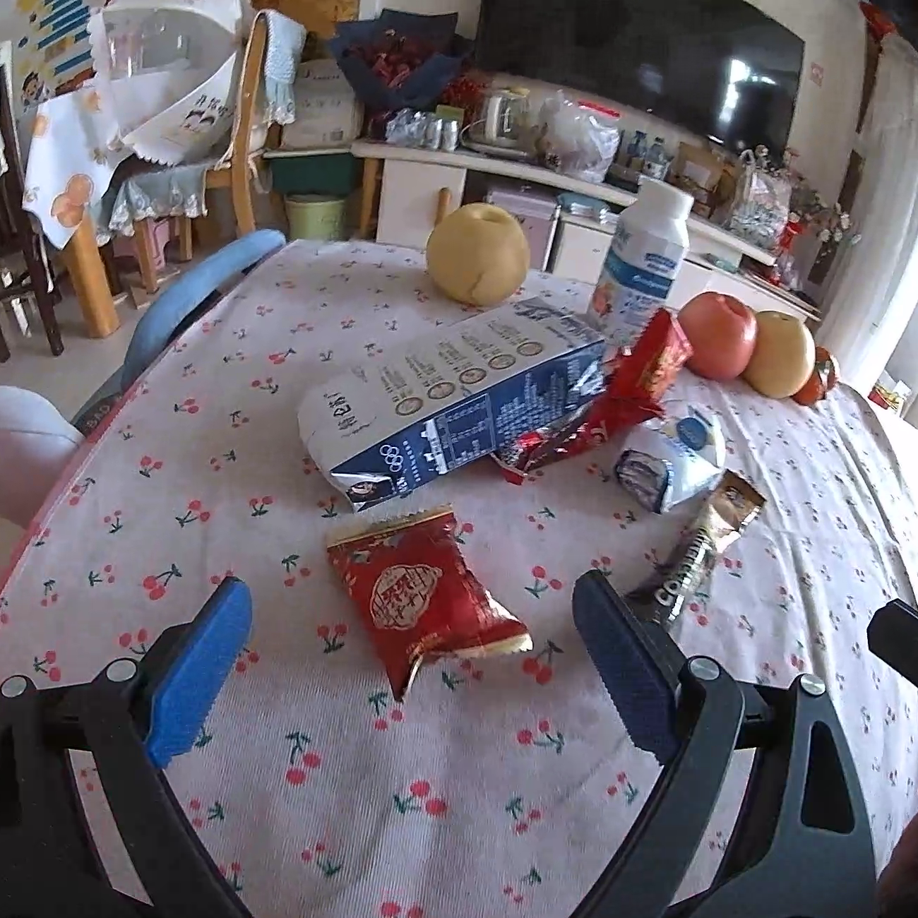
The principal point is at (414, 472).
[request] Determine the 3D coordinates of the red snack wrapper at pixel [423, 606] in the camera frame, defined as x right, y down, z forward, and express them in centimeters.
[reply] 0.4, 4.4, 12.7
